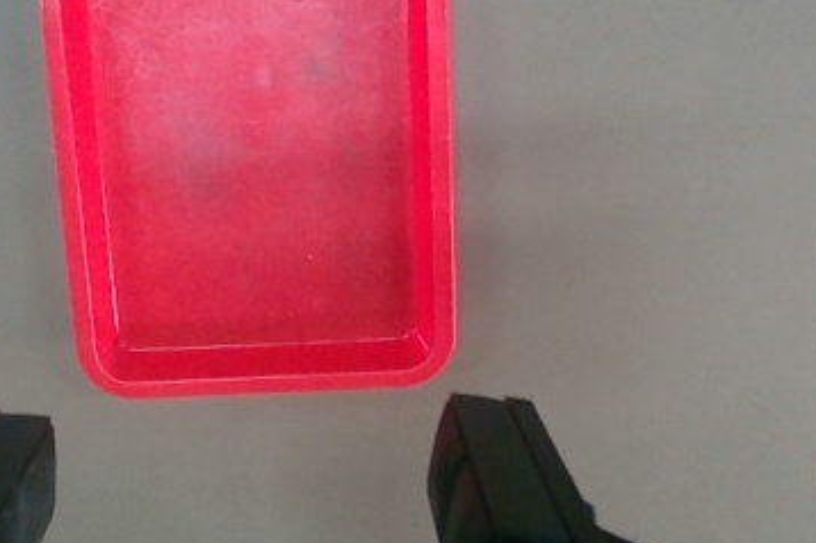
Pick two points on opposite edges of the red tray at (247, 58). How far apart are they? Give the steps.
Actual size ≈ 26.3 cm
Opposite edges: (57, 159), (451, 139)
Size in the image = √((451 - 57)² + (159 - 139)²) = 395 px
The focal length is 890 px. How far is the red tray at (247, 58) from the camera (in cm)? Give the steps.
Depth = focal length · actual size / size in the image = 890 · 26.3 / 395 = 59.3 cm
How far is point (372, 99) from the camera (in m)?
0.607
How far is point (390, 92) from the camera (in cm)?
60.6
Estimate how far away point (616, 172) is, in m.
0.616
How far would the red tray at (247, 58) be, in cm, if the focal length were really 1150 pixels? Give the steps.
Depth = focal length · actual size / size in the image = 1150 · 26.3 / 395 = 76.6 cm
